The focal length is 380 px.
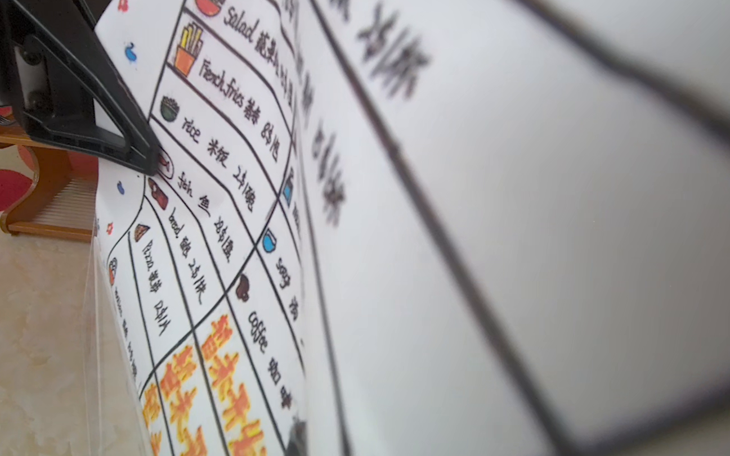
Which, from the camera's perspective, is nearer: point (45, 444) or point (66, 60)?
point (66, 60)

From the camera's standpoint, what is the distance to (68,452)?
0.37 meters

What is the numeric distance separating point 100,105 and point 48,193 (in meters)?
0.74

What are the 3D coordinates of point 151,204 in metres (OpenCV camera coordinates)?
(-0.096, -0.010, 0.156)

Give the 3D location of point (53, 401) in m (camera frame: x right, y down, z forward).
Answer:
(-0.376, 0.197, 0.404)

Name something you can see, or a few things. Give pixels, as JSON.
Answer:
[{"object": "sheet", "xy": [496, 166]}]

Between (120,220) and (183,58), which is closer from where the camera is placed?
(183,58)

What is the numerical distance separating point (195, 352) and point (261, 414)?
0.04 metres

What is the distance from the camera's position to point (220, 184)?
13.7 centimetres

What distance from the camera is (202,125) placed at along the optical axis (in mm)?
134

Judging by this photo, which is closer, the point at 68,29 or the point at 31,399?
the point at 68,29

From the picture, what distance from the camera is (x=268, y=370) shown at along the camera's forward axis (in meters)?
0.12

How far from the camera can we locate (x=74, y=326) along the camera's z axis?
0.48 metres

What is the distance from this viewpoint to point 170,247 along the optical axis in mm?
153

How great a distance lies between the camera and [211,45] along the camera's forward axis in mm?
127

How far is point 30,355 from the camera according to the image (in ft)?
1.44

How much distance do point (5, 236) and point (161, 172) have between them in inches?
27.67

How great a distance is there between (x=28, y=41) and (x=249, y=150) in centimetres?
9.5
